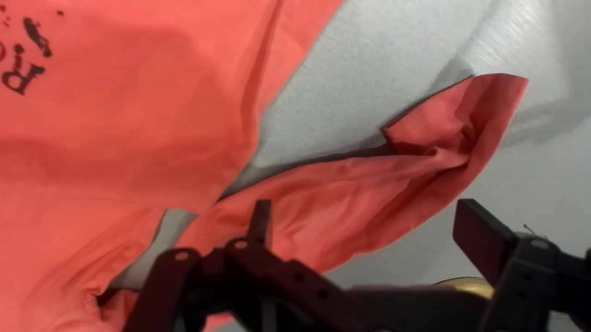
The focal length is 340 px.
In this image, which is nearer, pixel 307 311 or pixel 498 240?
pixel 307 311

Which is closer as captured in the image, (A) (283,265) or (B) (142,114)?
(A) (283,265)

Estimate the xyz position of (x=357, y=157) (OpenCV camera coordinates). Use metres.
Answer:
(0.044, -0.007, 0.247)

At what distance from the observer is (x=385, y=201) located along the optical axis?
0.27 m

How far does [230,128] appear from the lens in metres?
0.21

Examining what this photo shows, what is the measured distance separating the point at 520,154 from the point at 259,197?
226mm

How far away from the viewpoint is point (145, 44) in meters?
0.18

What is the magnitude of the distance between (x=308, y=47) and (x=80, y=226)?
0.19m

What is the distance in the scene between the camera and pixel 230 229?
25.1 cm

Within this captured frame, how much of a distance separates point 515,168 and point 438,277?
13.3 cm

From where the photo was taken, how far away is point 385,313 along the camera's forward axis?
3.32 inches

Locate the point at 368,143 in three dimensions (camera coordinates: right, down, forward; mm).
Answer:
(52, -17, 249)

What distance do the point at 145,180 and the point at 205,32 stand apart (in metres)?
0.10

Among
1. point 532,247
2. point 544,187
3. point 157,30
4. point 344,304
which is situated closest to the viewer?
point 344,304

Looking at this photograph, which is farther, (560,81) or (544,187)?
(544,187)

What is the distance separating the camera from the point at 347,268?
0.31 m

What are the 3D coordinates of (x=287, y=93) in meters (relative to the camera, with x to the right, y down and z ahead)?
(-0.006, -0.047, 0.215)

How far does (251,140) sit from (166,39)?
7.4 centimetres

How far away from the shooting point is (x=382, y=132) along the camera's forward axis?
246 mm

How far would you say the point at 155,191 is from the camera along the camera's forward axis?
0.21 metres

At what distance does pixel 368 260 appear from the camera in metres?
0.31

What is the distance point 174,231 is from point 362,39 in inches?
7.27

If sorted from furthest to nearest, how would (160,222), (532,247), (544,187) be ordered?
1. (544,187)
2. (160,222)
3. (532,247)
